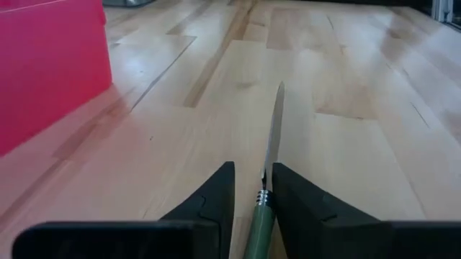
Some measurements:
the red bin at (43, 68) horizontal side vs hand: Left.
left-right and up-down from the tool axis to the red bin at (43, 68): 12.4 cm left; 4.4 cm up.
